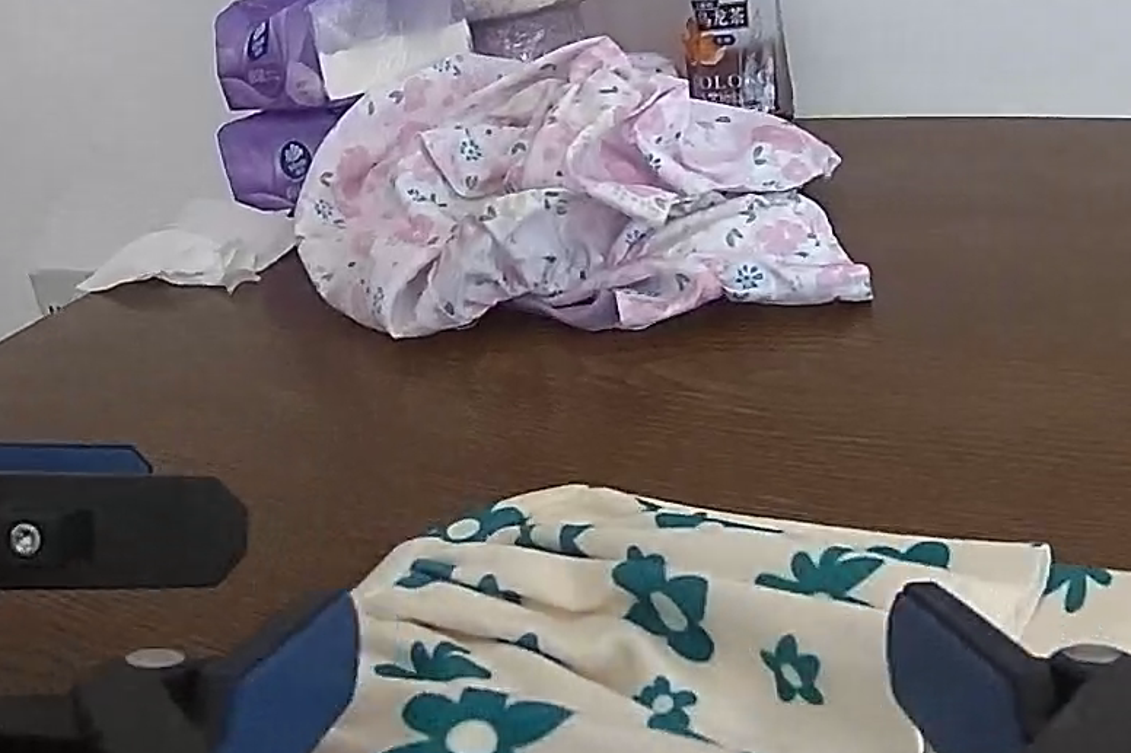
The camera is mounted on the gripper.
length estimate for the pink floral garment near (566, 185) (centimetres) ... 25.7
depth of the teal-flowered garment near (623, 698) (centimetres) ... 17.5
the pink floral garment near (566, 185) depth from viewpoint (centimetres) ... 40.7
